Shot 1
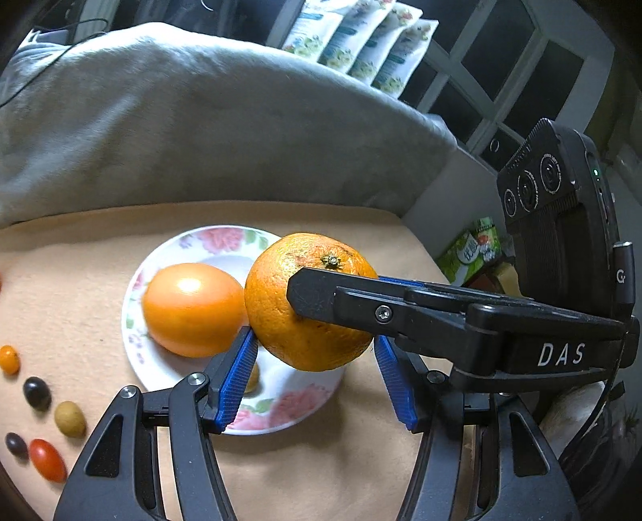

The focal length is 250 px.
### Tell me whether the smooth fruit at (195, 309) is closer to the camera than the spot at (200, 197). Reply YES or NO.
YES.

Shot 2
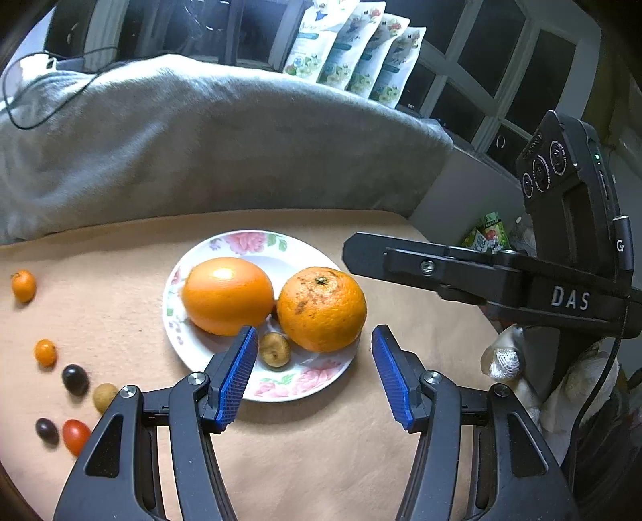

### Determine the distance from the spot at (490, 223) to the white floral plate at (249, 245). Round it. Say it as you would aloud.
Seventy centimetres.

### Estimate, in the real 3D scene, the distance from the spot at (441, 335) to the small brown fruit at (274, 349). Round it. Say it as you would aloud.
Twenty-one centimetres.

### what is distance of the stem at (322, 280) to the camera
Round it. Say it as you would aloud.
Nineteen centimetres.

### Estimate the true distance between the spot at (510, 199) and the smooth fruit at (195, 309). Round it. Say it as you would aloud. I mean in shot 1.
Twenty-one centimetres.

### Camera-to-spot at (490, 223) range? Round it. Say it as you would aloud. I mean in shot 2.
Sixty centimetres.

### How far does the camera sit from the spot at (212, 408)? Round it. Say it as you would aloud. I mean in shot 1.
Seven centimetres.

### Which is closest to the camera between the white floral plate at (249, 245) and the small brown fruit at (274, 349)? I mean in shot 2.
The small brown fruit.

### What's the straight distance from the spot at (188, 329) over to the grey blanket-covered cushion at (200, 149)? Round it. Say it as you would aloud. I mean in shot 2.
Seventeen centimetres.

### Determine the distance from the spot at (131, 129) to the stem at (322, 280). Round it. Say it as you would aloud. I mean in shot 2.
Twenty-three centimetres.

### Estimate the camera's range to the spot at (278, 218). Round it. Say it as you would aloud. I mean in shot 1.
Twenty-nine centimetres.

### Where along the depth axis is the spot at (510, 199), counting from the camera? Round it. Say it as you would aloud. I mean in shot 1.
Twelve centimetres.

